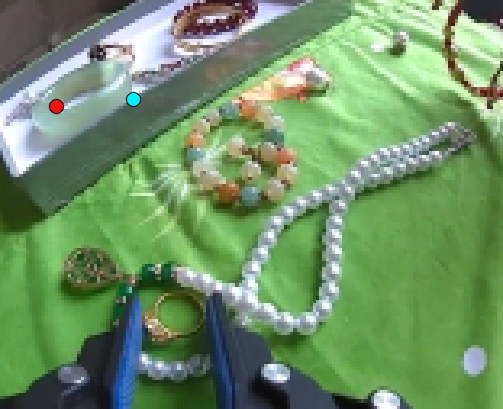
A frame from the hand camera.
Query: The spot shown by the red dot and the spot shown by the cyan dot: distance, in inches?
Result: They're about 4.3 in apart.
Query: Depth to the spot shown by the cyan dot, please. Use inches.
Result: Close to 7.0 in.
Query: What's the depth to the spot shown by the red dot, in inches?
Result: It's about 9.5 in away.
